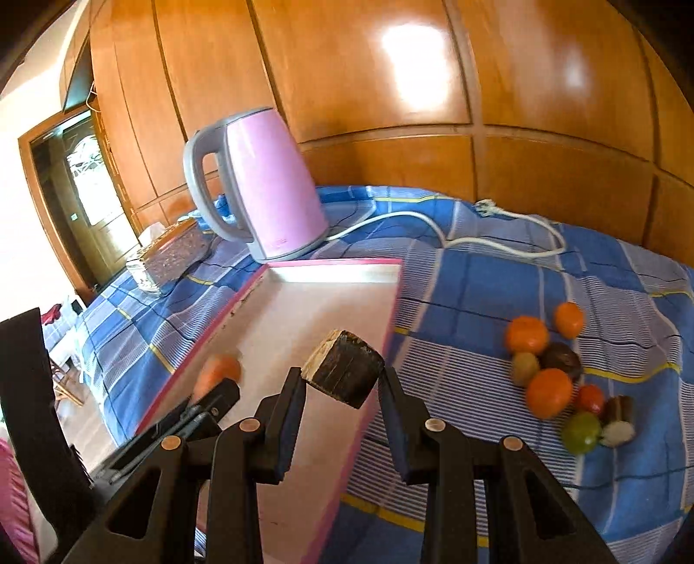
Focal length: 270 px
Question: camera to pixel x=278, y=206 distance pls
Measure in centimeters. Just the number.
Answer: 36.7

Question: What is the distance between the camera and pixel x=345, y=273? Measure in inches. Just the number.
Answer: 12.7

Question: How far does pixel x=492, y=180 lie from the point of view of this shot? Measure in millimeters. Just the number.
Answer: 387

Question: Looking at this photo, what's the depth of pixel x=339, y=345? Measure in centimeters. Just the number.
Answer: 10.8

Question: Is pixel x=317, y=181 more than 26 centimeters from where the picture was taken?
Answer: yes

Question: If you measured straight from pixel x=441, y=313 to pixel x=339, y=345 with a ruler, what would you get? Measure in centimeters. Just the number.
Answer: 18.5

